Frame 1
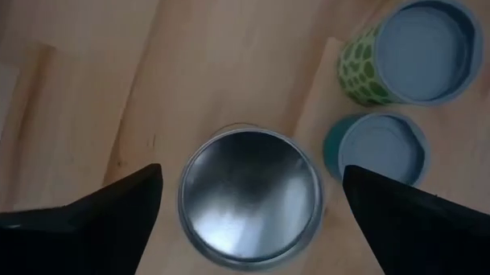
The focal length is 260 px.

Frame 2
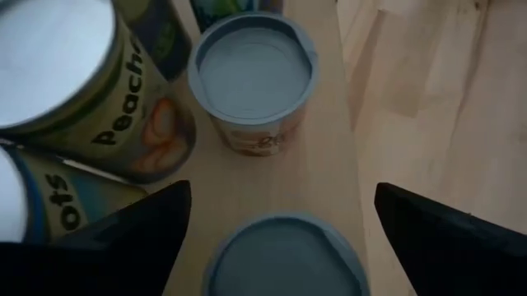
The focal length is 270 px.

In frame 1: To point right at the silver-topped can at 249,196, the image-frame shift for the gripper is down.
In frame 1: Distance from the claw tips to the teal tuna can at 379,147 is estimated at 13 cm.
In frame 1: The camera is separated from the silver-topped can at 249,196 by 12 cm.
